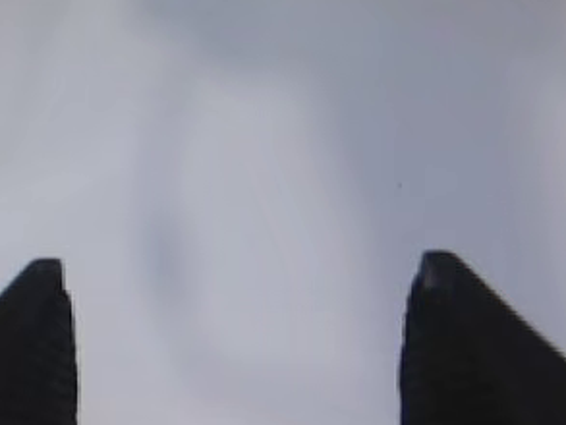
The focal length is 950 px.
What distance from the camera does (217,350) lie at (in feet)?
1.281

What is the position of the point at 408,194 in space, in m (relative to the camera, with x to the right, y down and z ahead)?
(0.051, -0.008, 0.388)

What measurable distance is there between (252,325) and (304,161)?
69 millimetres

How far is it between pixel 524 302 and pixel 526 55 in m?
0.099

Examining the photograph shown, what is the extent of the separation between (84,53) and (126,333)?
0.116 metres

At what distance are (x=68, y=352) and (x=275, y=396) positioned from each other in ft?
0.925

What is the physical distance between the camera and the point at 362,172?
0.388 m

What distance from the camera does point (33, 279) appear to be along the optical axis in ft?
0.370

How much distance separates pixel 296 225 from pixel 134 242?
0.218 ft

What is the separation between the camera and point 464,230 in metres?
0.388

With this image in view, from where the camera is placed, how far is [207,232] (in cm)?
38.9

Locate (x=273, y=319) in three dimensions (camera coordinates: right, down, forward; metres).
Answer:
(-0.004, 0.042, 0.390)

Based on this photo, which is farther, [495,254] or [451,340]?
[495,254]

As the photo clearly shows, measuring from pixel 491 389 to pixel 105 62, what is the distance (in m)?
0.321

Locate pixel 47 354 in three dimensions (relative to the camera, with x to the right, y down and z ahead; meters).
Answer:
(-0.026, 0.015, 0.105)

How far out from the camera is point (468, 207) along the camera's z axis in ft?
1.272

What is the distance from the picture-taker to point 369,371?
39.0cm

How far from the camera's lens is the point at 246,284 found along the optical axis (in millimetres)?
389

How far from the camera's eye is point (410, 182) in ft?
1.272

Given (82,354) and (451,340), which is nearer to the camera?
(451,340)

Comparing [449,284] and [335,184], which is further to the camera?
[335,184]
